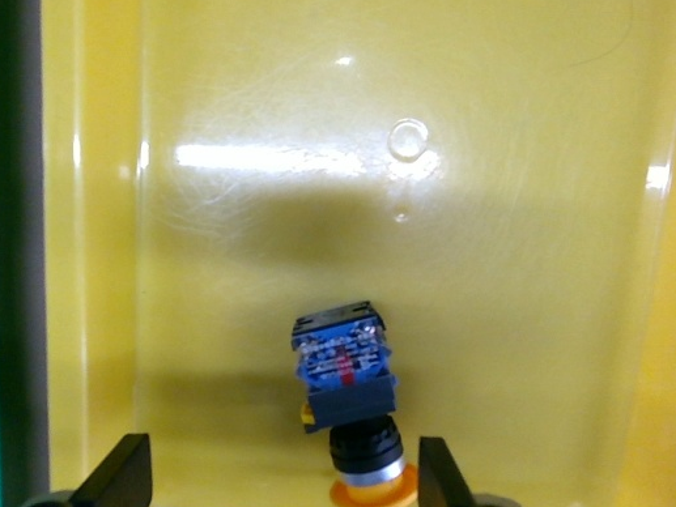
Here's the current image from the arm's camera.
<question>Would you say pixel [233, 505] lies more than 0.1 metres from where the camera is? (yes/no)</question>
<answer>yes</answer>
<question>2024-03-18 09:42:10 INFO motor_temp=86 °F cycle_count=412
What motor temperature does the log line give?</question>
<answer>The log line gives a motor temperature of 86 °F.</answer>
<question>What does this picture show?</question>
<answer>It shows a gripper's view of a yellow tray holding a small blue, black and orange part.</answer>
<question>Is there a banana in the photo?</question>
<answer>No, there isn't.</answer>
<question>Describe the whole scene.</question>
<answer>The camera looks down into a shiny, scratched yellow tray with bright light reflecting off its surface. A small part with a blue block, a black collar and an orange end lies near the bottom of the view. Two dark gripper fingers reach in from the bottom edge.</answer>
